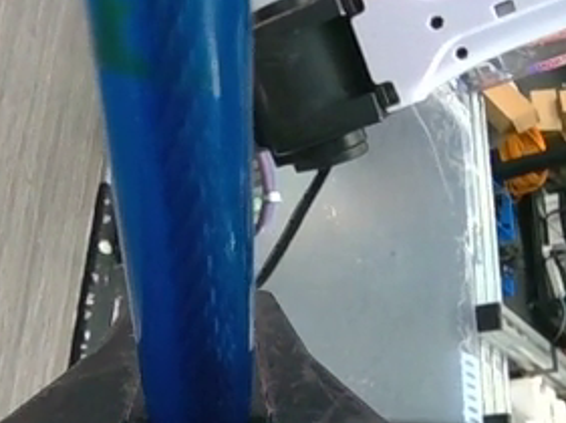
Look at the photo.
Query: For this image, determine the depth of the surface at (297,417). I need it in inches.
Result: Approx. 3.3 inches
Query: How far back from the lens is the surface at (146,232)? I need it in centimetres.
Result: Approx. 6.5 centimetres
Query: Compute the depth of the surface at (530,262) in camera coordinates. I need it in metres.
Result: Approx. 3.851 metres
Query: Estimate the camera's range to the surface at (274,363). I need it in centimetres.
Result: Approx. 10.2 centimetres
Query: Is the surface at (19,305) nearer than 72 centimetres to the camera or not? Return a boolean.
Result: True
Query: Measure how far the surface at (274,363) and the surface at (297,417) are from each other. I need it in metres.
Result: Approx. 0.018 metres
